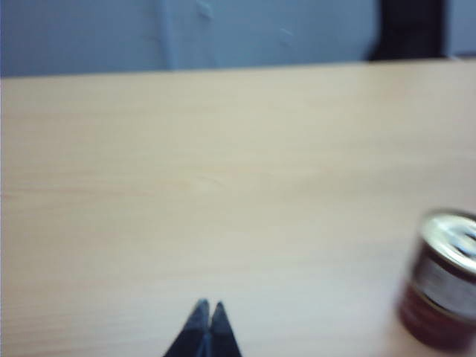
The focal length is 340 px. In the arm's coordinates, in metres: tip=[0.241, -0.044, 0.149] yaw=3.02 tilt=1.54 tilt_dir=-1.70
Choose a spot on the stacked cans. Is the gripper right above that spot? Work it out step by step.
Stacked cans: at (444, 279)
Where the gripper would land: below the image
Gap right in the image ≈ 0.126 m
Gap up in the image ≈ 0.080 m
Image right, in the arm's axes = (cos(yaw), sin(yaw)) = (cos(3.02), sin(3.02)) = (-0.993, 0.121)
Image up, in the arm's axes = (-sin(yaw), cos(yaw)) = (-0.121, -0.993)
Move = gap right × image right + gap up × image up = 0.126 × (-0.993, 0.121) + 0.080 × (-0.121, -0.993) = (-0.135, -0.064) m
Goal = tip + move = (0.241, -0.044) + (-0.135, -0.064) = (0.106, -0.108) m
Length of the move = √((-0.135)² + (-0.064)²) = 0.149 m
Lined up (within 0.02 m)? 0.149 ≥ 0.02, so no
